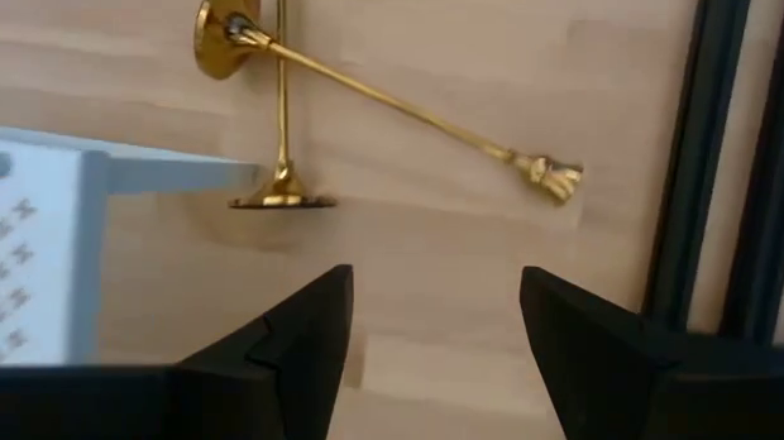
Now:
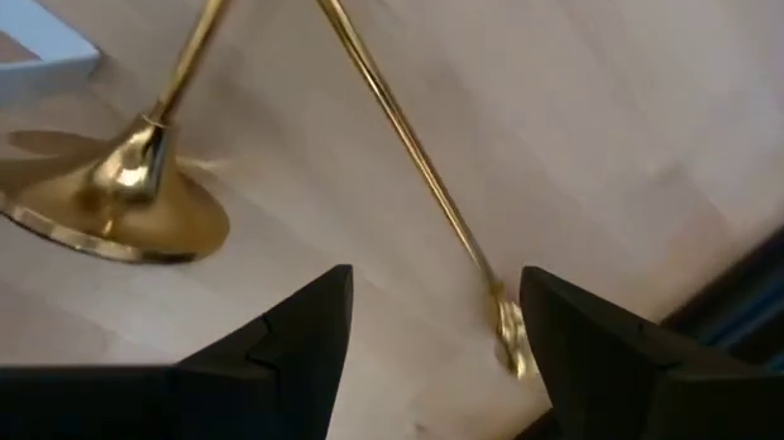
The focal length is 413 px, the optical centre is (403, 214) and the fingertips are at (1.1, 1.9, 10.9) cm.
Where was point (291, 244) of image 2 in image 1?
[382, 208]
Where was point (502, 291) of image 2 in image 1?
[515, 156]
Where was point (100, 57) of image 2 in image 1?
[255, 165]
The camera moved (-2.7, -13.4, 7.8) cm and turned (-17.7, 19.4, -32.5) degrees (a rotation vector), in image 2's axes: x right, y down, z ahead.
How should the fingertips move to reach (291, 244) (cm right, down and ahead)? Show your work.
Match in image 1: (382, 208)
Lens distortion: small
With the camera's turn undone = (382, 208) rotated by (17.7, -19.4, 32.5) degrees = (282, 21)
Shift in y = 21 - 244 = -223 px
Pixels from centre = 21 - 214 = -193 px
Depth = (focal length * move down - pixels from centre * move ahead) / shift = (413 * (-13.4) - (-193) * 7.8) / (-223) = (-5534.2 - (-1505.4)) / (-223) = -4028.8 / (-223) = 18.1 cm
Right of the camera = (x - centre x) * depth / focal length = (291 - 403) * 18.1 / 413 = -4.9 cm
Down from the camera = (y - centre y) * depth / focal length = (244 - 214) * 18.1 / 413 = 1.3 cm
From the fingertips = (right, down, depth) - fingertips = (-4.9, 1.3, 18.1) - (1.1, 1.9, 10.9) = (-6.0, -0.6, 7.2) cm
Between the fingers? no
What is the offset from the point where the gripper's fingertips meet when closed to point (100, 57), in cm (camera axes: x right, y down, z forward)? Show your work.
Match in image 1: (255, 165)
Lens distortion: small
With the camera's turn undone = (255, 165) rotated by (17.7, -19.4, 32.5) degrees = (155, -143)
Shift in y = -143 - 57 = -200 px
Pixels from centre = -143 - 214 = -357 px
Depth = (focal length * move down - pixels from centre * move ahead) / shift = (413 * (-13.4) - (-357) * 7.8) / (-200) = (-5534.2 - (-2784.6)) / (-200) = -2749.6 / (-200) = 13.7 cm
Right of the camera: about -10.2 cm
Down from the camera: about -5.3 cm
From the fingertips = (right, down, depth) - fingertips = (-10.2, -5.3, 13.7) - (1.1, 1.9, 10.9) = (-11.3, -7.2, 2.8) cm
Between the fingers? no
